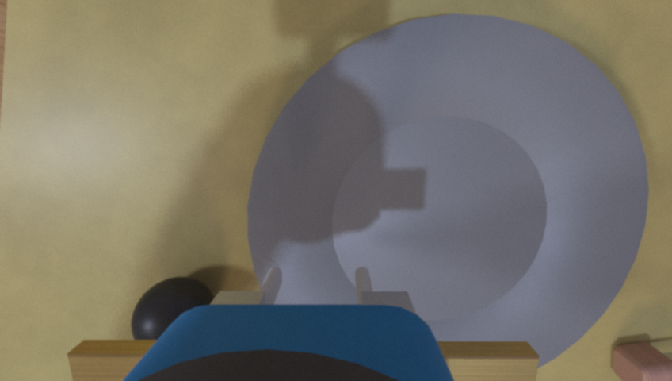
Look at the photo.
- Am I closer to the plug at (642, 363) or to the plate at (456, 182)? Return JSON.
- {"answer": "plate"}
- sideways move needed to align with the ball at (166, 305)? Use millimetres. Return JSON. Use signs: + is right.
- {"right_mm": -80}
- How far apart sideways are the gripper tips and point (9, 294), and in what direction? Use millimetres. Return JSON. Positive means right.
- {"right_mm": -203}
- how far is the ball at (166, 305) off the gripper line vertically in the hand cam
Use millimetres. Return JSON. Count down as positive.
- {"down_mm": 25}
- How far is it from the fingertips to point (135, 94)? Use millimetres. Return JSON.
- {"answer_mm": 141}
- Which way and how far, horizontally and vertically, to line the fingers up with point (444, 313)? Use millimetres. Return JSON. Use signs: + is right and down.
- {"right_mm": 76, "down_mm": 51}
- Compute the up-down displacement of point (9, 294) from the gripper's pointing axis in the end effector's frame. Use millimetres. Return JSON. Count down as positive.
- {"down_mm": 41}
